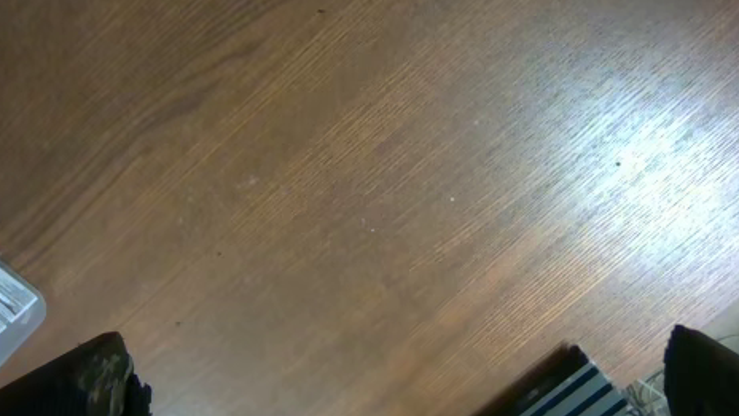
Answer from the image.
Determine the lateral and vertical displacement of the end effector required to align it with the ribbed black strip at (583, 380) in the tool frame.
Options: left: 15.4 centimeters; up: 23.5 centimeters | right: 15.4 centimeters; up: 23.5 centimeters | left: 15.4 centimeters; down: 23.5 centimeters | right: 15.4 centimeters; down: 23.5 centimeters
right: 15.4 centimeters; down: 23.5 centimeters
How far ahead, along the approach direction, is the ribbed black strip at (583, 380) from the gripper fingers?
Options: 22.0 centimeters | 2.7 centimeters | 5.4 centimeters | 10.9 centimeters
22.0 centimeters
